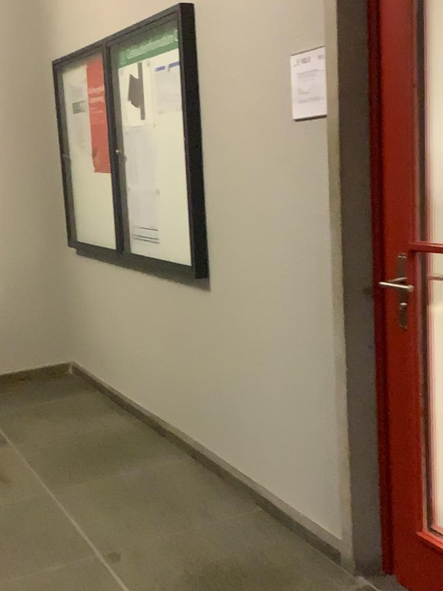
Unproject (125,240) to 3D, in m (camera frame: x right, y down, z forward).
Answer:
(-0.51, -0.29, 4.49)

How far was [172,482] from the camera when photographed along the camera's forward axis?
3.68 meters

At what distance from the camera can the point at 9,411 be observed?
15.9 ft

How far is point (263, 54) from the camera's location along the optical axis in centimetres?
298

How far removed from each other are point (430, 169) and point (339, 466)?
1.01 meters

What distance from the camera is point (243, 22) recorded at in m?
3.08

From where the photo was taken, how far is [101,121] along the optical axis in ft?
15.2

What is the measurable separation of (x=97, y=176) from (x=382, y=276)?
2622 mm

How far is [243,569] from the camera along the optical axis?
286cm

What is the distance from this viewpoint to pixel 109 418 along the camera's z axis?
4.62 m

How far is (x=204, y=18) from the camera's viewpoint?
3351 millimetres

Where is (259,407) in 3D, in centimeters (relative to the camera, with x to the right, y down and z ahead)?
(15, 44, 331)

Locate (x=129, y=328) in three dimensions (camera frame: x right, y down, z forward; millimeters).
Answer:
(-507, 177, 4623)

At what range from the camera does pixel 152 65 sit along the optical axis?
3.91 metres

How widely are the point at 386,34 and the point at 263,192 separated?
2.73ft

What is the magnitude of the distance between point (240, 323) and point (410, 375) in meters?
1.04

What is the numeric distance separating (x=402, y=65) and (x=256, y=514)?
1.80m
